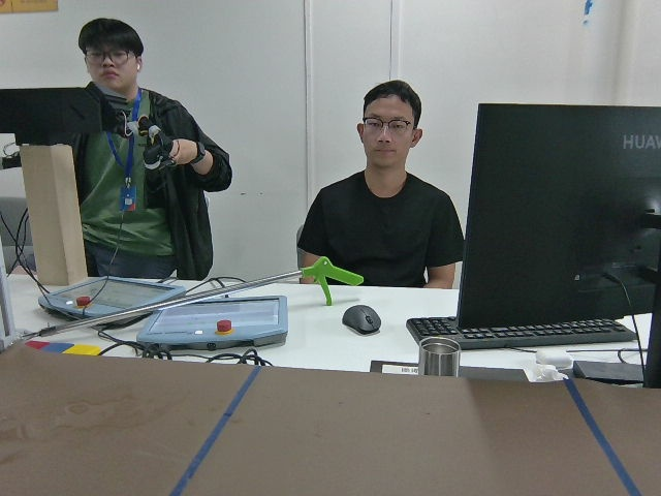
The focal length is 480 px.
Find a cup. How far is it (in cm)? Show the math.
Position in the image: (439, 351)
Endpoints: (420, 355), (459, 357)
Size in the image = sqrt((459 - 420)^2 + (357 - 355)^2) = 39 px
Real size: about 5.2 cm
Depth = focal length * real size / size in the image = 480 * 5.2 / 39 = 64.0 cm
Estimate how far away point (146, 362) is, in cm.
66.2
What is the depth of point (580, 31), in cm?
225.4
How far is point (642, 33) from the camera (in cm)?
222.5
